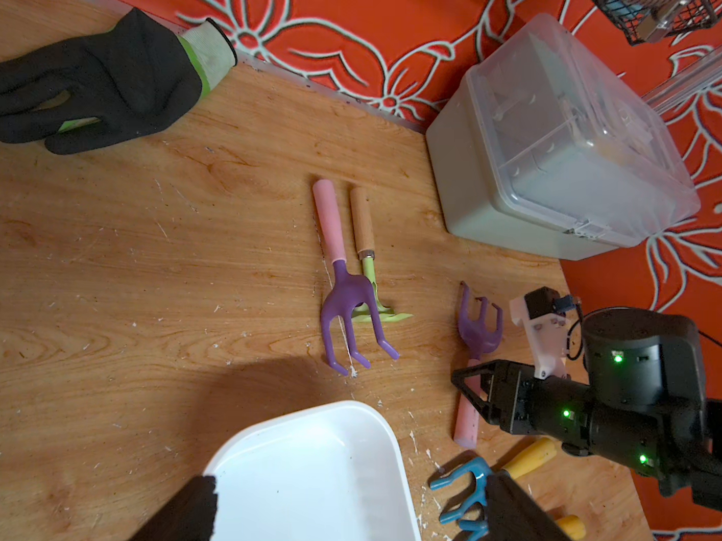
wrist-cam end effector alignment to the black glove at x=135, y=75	19.4 centimetres to the left and 11.5 centimetres up.
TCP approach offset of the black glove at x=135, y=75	30.5 centimetres.
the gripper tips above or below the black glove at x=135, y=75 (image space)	Below.
